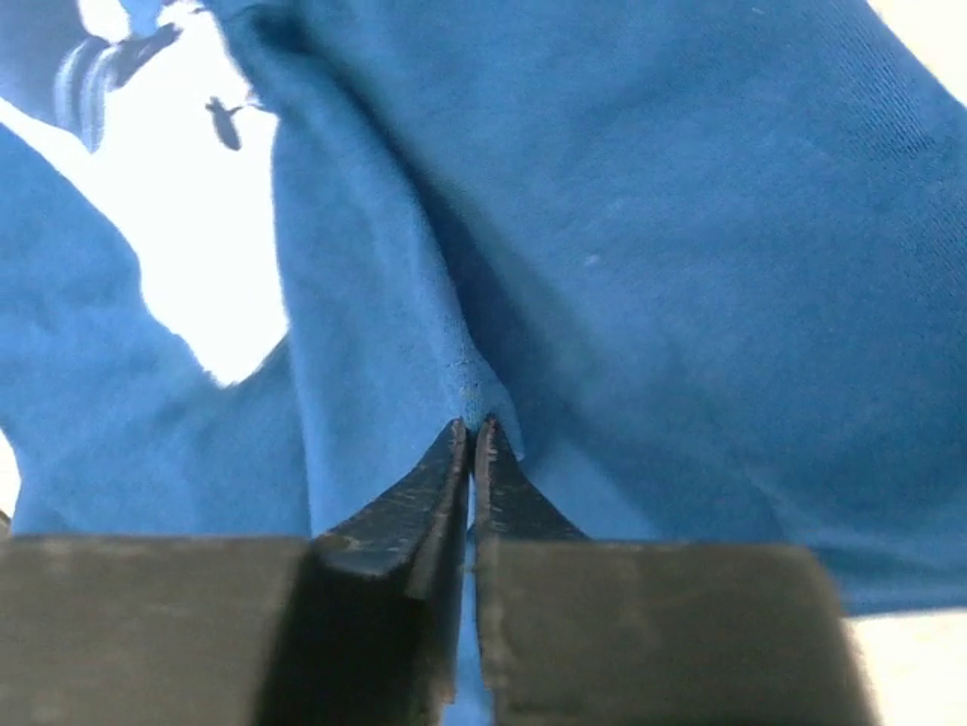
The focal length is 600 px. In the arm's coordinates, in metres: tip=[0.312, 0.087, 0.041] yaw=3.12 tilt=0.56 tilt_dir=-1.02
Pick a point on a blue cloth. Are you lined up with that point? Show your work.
Blue cloth: at (659, 230)
Spot straight below the gripper: (495, 405)
Error right in the picture ~ 0.039 m
Error up in the picture ~ 0.049 m
Picture right, in the arm's axes = (cos(yaw), sin(yaw)) = (cos(3.12), sin(3.12)) = (-1.000, 0.022)
Picture up, in the arm's axes = (-sin(yaw), cos(yaw)) = (-0.022, -1.000)
Move = error right * picture right + error up * picture up = 0.039 * (-1.000, 0.022) + 0.049 * (-0.022, -1.000) = (-0.040, -0.048) m
New position = tip + move = (0.312, 0.087) + (-0.040, -0.048) = (0.272, 0.039) m
Length of the move = sqrt((-0.040)**2 + (-0.048)**2) = 0.062 m
Lined up (within 0.02 m)? 0.062 >= 0.02, so no
